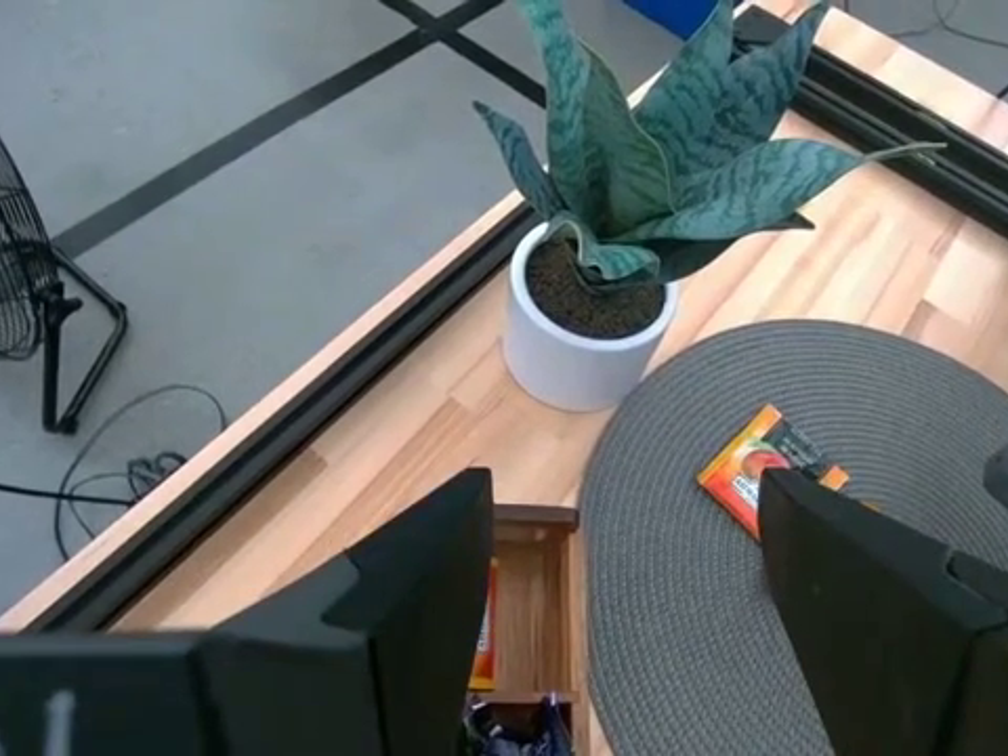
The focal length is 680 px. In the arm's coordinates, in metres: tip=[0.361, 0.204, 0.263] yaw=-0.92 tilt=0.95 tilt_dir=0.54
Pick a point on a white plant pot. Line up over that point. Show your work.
White plant pot: pixel (578, 374)
Going straight down, the gripper lands at: (517, 711)
Error right in the image ≈ 0.026 m
Error up in the image ≈ 0.173 m
Image right, in the arm's axes = (cos(yaw), sin(yaw)) = (cos(-0.92), sin(-0.92)) = (0.606, -0.796)
Image up, in the arm's axes = (-sin(yaw), cos(yaw)) = (0.796, 0.606)
Move = error right · image right + error up · image up = 0.026 · (0.606, -0.796) + 0.173 · (0.796, 0.606) = (0.153, 0.084) m
Target = tip + move = (0.361, 0.204) + (0.153, 0.084) = (0.514, 0.288) m
Distance to move = √(0.153² + 0.084²) = 0.175 m
Lined up to begin with (within 0.02 m)? 0.175 ≥ 0.02, so no
